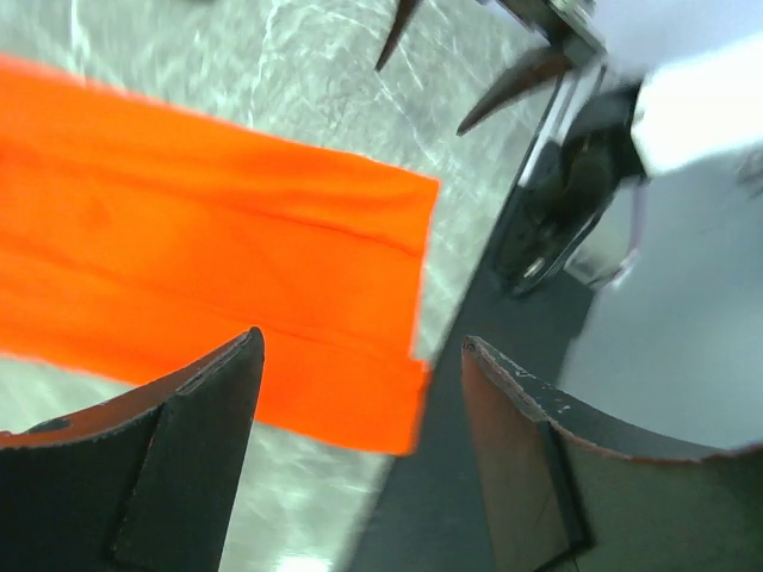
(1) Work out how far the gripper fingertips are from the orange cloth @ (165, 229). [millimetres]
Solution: Looks like 295 millimetres.
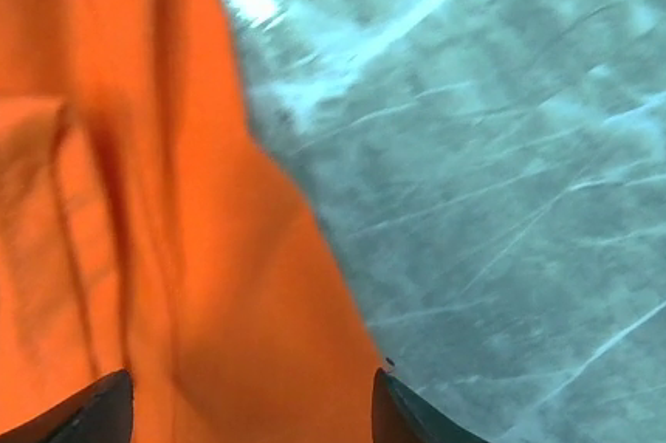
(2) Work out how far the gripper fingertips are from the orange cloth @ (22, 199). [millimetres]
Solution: Looks like 74 millimetres.
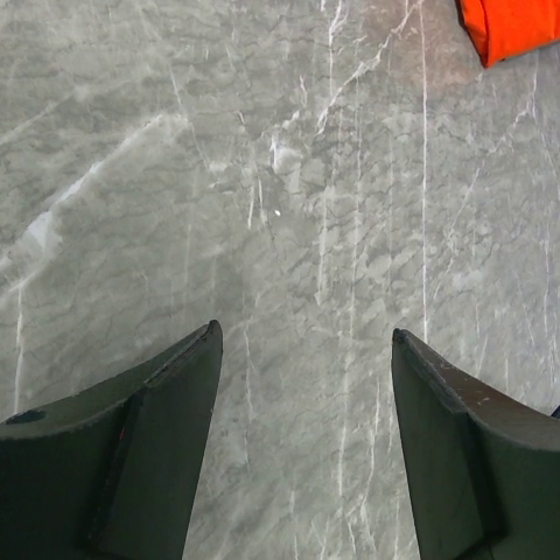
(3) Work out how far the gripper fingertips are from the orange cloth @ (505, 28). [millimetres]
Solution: Looks like 426 millimetres.
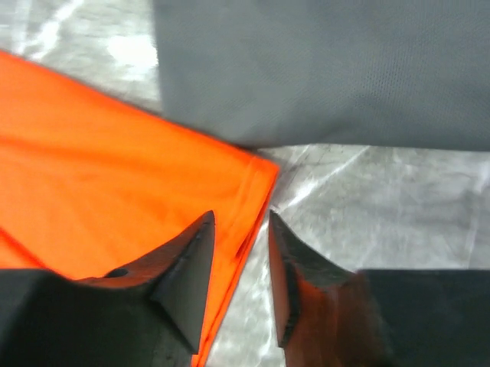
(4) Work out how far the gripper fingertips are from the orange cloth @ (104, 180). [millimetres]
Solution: Looks like 148 millimetres.
